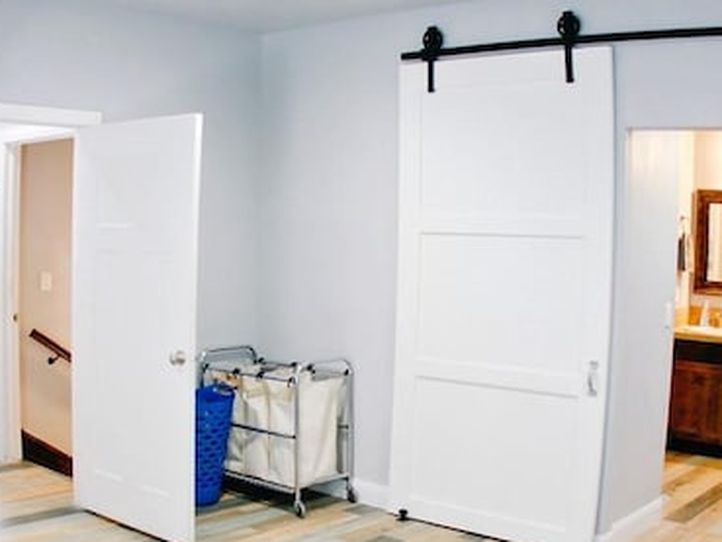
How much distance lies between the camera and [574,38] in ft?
15.5

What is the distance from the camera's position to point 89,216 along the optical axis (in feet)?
17.0

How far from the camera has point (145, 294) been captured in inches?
191

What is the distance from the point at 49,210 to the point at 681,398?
4.29 m

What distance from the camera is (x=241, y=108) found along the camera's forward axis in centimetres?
589

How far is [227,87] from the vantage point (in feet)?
19.0

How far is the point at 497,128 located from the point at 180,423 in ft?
6.65

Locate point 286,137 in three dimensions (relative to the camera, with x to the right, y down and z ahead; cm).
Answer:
(-42, -75, 586)

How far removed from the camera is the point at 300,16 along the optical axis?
541 centimetres

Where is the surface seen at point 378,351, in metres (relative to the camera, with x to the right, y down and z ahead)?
(0.09, 0.43, 5.47)

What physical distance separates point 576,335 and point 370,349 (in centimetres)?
120

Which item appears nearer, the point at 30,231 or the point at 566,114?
the point at 566,114

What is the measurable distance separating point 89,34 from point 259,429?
2.21 meters

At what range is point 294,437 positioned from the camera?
17.3 ft

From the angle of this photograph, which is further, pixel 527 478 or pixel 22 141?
pixel 22 141

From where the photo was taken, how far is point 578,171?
4734 millimetres

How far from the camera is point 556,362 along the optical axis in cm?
480

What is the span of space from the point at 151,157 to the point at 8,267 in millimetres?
1710

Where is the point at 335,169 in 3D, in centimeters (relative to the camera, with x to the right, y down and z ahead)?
(-14, -55, 564)

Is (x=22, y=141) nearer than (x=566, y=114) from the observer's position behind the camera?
No

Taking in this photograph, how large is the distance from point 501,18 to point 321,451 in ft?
7.76
